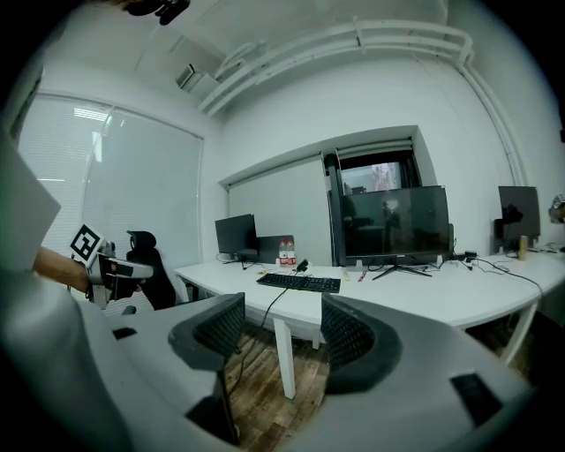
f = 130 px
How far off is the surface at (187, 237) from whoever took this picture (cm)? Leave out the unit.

126.8

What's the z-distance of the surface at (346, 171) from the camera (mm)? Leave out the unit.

1127

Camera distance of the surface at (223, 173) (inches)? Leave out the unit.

61.0

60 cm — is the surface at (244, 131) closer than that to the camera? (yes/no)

No

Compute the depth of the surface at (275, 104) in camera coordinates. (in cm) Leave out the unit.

118.2

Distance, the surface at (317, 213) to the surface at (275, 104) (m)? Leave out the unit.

1.319

